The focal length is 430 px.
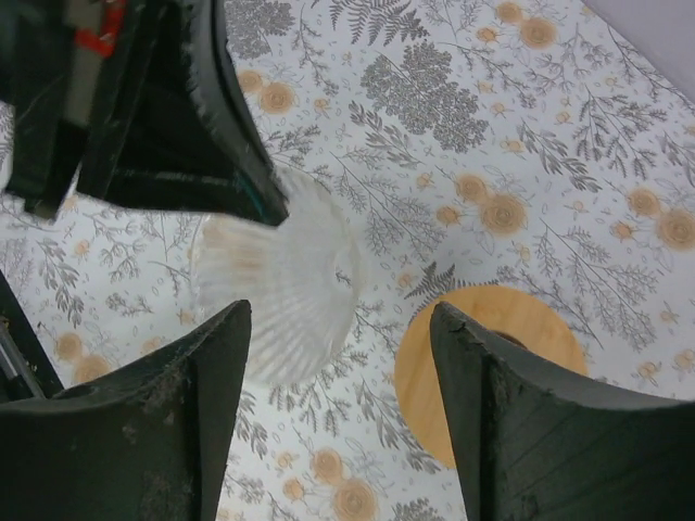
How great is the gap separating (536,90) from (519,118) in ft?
0.13

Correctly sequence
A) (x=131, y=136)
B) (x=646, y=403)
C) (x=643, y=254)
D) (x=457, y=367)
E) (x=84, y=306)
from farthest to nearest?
(x=84, y=306) → (x=643, y=254) → (x=131, y=136) → (x=457, y=367) → (x=646, y=403)

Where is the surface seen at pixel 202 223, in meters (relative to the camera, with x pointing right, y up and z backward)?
(-0.154, 0.042, -0.457)

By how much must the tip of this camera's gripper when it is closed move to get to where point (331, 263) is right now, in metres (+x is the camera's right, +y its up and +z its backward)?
(-0.012, 0.016, -0.289)

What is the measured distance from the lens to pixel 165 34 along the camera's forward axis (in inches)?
4.31

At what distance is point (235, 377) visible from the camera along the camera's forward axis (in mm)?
126

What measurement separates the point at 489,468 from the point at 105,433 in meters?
0.08

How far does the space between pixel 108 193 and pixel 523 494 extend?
163 mm

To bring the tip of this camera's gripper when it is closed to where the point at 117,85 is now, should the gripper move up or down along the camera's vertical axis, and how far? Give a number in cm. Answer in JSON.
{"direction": "up", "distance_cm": 6.4}

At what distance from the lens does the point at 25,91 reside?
0.354 feet

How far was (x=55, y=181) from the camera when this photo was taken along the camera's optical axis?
0.14 metres

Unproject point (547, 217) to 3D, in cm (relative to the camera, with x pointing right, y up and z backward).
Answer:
(20.6, 4.5, -43.1)

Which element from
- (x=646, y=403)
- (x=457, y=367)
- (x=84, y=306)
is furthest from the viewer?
(x=84, y=306)

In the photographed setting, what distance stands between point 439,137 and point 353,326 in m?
0.22

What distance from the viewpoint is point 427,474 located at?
1.278 ft

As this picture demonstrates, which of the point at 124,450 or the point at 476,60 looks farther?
the point at 476,60

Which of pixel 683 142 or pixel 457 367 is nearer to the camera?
pixel 457 367

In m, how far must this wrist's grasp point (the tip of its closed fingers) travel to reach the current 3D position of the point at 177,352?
0.06

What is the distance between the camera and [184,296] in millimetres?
442

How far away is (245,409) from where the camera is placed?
414mm

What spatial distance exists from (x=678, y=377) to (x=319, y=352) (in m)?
0.34

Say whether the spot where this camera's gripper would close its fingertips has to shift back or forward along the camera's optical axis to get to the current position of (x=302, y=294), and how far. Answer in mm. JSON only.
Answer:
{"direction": "forward", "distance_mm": 284}

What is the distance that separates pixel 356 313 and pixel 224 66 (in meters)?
0.31

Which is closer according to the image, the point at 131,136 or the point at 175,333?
the point at 131,136

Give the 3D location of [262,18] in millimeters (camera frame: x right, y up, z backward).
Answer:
(-100, 291, -506)

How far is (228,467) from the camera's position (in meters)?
0.40

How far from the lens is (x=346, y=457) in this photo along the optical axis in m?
0.40
